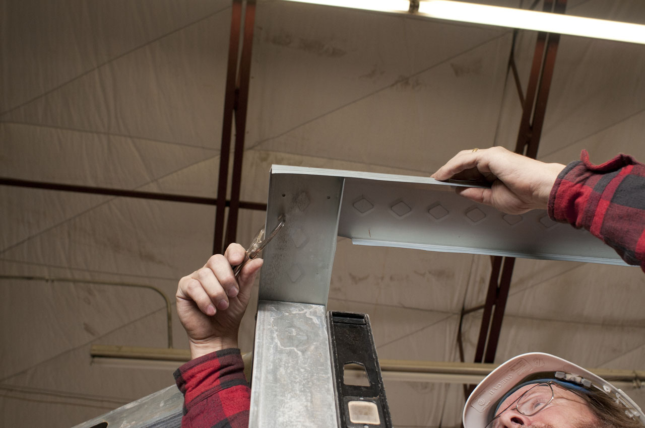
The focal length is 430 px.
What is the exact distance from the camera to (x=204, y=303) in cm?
83

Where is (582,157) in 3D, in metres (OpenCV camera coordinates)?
(0.43, -0.09, 0.71)

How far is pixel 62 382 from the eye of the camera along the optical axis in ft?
14.1

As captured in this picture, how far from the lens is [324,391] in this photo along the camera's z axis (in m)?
0.59

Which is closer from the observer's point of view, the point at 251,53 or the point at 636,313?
the point at 251,53

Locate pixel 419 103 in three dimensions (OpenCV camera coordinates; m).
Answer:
(0.85, -0.96, 3.74)

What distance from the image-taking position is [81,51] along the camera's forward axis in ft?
11.6

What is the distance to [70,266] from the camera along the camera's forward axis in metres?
3.98

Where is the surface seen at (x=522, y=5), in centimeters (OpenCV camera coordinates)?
(168, -175, 359)

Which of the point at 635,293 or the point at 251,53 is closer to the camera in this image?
the point at 251,53

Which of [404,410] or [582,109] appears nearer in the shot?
[582,109]

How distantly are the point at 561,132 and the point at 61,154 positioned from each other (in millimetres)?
4375

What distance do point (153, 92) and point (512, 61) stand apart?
304 cm

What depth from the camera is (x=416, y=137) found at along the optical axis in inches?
150

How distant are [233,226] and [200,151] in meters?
0.72

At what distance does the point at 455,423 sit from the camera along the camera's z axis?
15.0ft

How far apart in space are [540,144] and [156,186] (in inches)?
135

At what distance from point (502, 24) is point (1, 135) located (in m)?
4.02

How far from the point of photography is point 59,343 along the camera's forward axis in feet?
13.8

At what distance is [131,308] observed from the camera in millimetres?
4082

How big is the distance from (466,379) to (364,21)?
9.74 feet
